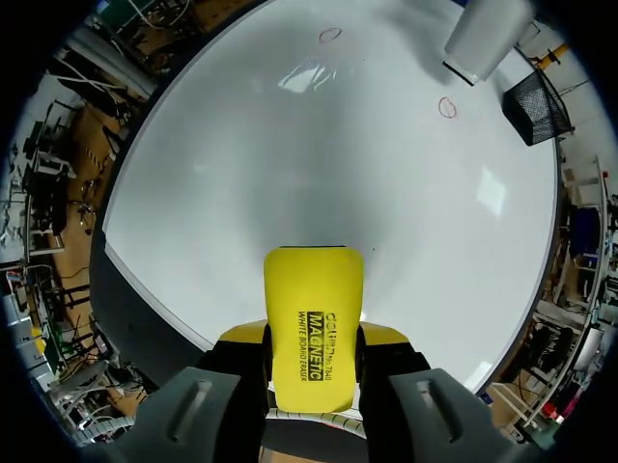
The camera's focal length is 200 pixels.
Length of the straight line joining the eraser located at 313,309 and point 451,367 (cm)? 21.3 centimeters
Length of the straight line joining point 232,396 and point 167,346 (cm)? 21.1 centimeters
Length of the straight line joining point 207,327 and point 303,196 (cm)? 15.5 centimeters
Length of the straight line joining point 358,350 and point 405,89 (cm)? 22.6 centimeters
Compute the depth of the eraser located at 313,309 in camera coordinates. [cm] 8.9 centimeters
